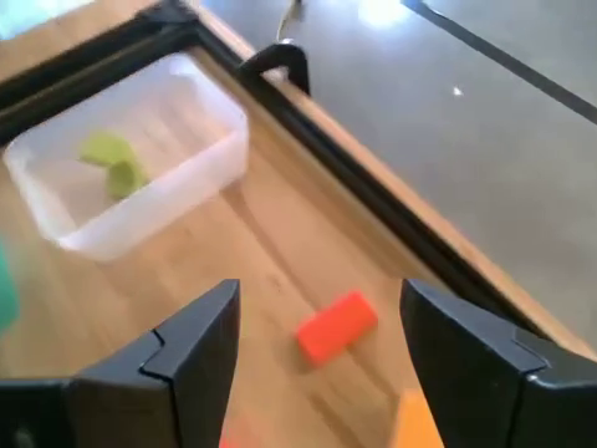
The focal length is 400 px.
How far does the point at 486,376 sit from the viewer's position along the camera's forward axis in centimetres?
6.9

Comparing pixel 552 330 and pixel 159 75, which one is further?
pixel 159 75

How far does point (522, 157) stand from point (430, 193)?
371 mm

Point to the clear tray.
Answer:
(129,157)

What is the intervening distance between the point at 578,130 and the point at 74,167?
1.678 metres

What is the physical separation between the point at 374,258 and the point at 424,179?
1144 mm

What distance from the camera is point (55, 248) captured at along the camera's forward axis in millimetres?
366

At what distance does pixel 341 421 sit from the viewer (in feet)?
0.942

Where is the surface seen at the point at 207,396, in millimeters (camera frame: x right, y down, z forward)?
(-17, 33, 76)

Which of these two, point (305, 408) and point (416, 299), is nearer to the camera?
point (416, 299)

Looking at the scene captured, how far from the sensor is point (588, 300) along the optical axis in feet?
3.878

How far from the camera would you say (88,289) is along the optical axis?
344 mm

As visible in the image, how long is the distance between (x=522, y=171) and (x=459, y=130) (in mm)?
264

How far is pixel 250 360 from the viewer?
0.310 meters

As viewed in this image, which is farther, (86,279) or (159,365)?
(86,279)

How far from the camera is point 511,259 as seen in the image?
125.5cm

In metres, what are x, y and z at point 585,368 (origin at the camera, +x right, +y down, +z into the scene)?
(0.043, 0.022, 0.061)

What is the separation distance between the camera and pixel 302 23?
186.5cm
